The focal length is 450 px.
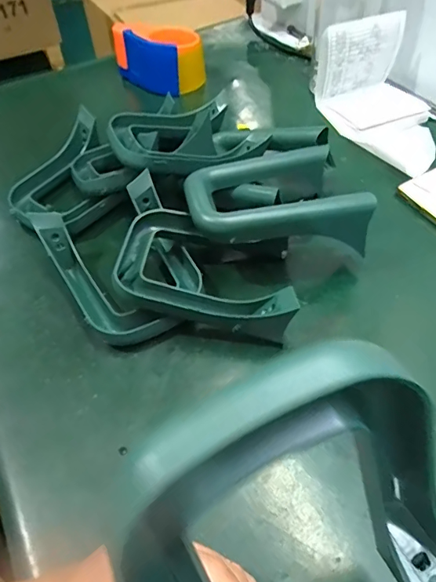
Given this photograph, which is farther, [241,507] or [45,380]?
[45,380]

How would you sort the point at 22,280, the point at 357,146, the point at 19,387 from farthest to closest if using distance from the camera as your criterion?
the point at 357,146 → the point at 22,280 → the point at 19,387

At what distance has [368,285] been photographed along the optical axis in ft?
1.417

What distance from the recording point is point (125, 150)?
0.480 meters

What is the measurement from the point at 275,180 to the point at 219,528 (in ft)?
1.075

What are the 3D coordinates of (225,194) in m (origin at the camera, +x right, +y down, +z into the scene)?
(0.008, -0.100, 0.464)

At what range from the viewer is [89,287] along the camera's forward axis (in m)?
0.438

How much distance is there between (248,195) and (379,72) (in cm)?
31.6

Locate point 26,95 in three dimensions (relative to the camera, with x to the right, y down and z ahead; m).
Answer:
(-0.291, -0.297, 0.684)

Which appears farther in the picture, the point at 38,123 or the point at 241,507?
the point at 38,123

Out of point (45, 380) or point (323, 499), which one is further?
point (45, 380)

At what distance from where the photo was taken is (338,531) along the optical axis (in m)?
0.299

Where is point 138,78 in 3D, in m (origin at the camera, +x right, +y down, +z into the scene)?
(-0.122, -0.326, 0.689)

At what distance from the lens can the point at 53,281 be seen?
0.460 meters

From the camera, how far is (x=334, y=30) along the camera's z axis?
559 millimetres

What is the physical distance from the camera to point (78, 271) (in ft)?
1.494

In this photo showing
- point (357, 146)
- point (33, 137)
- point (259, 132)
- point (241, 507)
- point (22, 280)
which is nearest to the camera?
point (241, 507)

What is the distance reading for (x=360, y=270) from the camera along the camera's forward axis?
44.6 centimetres

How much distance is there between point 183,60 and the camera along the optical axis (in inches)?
25.78

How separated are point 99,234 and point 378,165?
1.109ft

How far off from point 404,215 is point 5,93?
61.7cm

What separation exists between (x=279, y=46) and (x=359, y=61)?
0.225 metres

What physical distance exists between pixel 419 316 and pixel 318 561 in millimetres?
221
